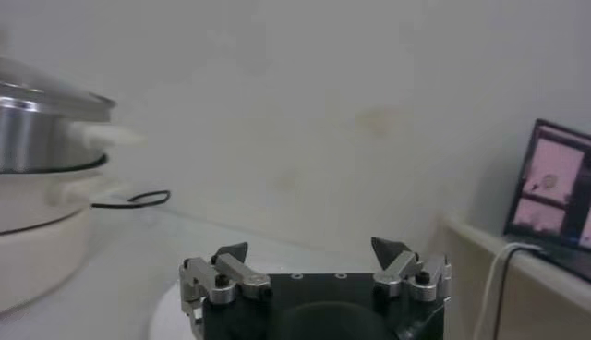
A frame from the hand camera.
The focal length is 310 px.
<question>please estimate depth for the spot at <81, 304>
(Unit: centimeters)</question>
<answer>About 33.8 cm.</answer>
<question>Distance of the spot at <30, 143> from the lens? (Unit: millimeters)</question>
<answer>About 268 mm.</answer>
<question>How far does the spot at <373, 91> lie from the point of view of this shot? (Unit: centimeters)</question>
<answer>About 68.1 cm.</answer>
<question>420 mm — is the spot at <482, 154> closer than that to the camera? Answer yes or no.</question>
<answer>No.</answer>
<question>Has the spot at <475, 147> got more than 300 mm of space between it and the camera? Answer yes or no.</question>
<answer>Yes.</answer>
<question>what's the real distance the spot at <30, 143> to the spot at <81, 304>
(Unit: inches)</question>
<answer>About 7.3 in.</answer>
